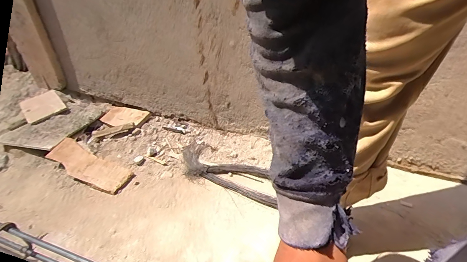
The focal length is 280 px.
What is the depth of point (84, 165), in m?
0.783
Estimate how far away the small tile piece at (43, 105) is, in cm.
101.9
